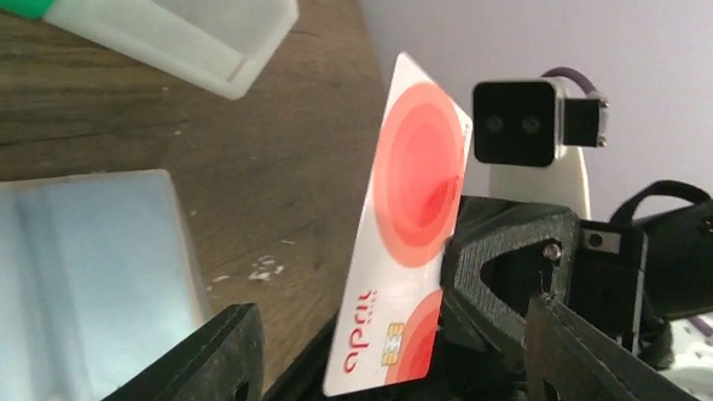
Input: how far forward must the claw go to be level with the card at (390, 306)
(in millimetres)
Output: 29 mm.
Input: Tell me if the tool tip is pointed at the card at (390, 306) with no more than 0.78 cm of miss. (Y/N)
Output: N.
